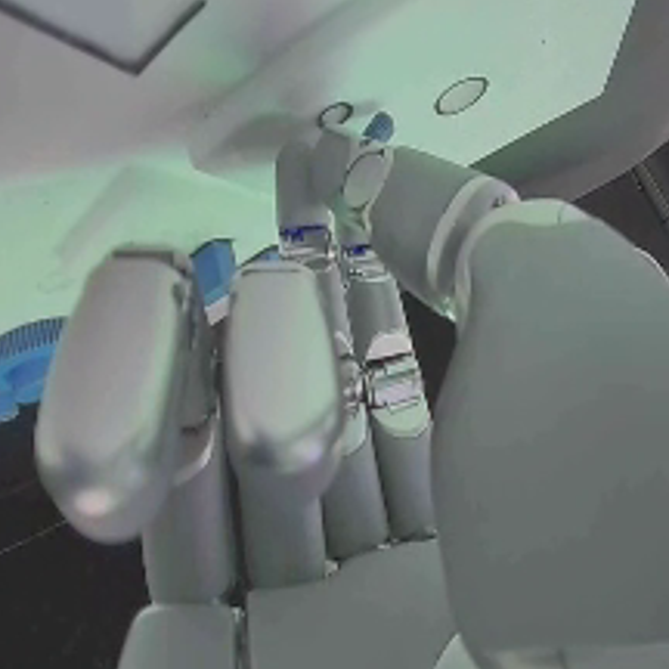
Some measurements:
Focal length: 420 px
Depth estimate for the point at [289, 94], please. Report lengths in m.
From the viewpoint of this photo, the point at [289, 94] is 0.115 m away.
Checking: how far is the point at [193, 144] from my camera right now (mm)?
Seen from the camera, the point at [193, 144] lies at a depth of 121 mm.
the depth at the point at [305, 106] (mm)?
From where the picture was taken, the point at [305, 106] is about 122 mm away.
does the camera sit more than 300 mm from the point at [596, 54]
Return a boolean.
False
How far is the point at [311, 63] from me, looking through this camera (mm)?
The point at [311, 63] has a depth from the camera of 106 mm.
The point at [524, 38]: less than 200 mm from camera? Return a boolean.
True
